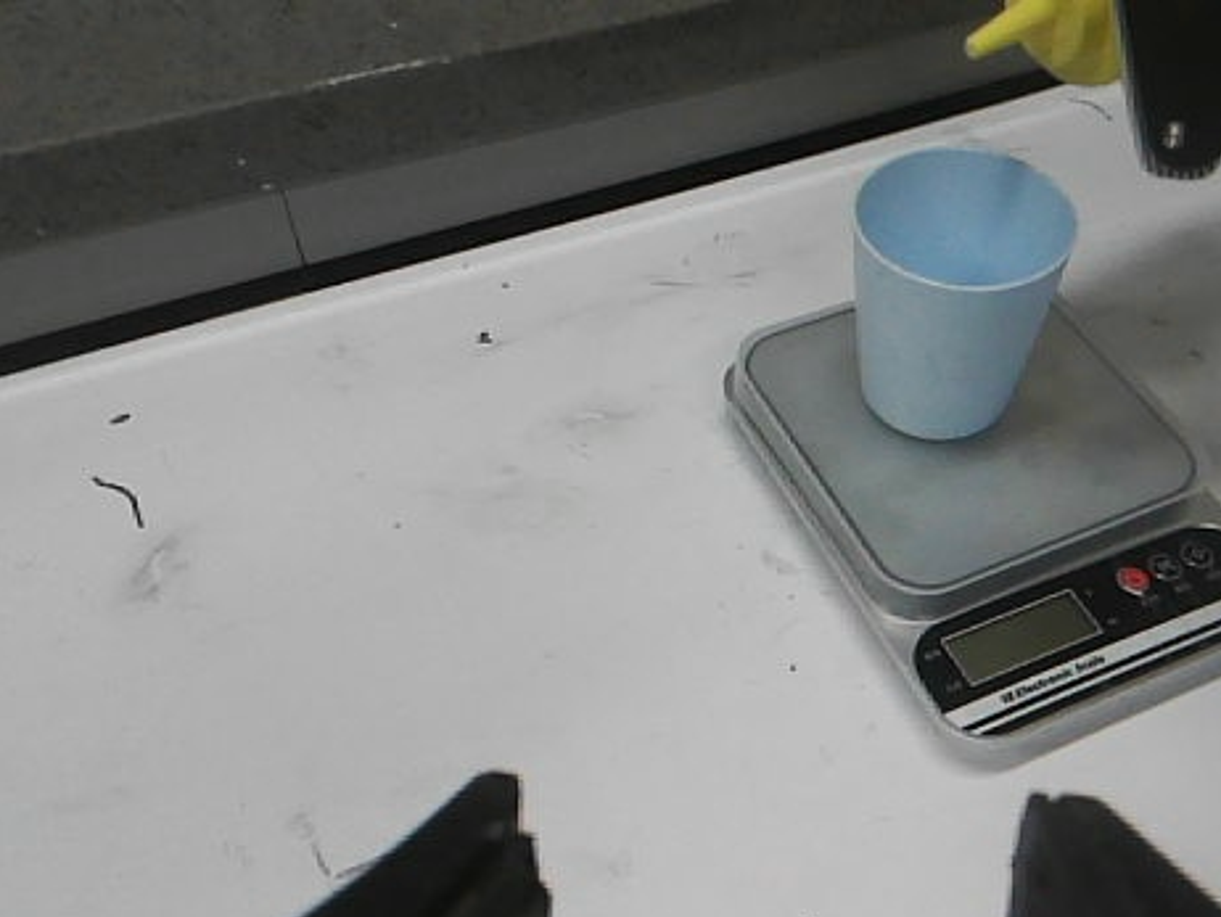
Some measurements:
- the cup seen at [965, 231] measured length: 0.101 meters.
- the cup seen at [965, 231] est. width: 0.065 meters.
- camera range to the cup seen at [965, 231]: 0.473 meters.
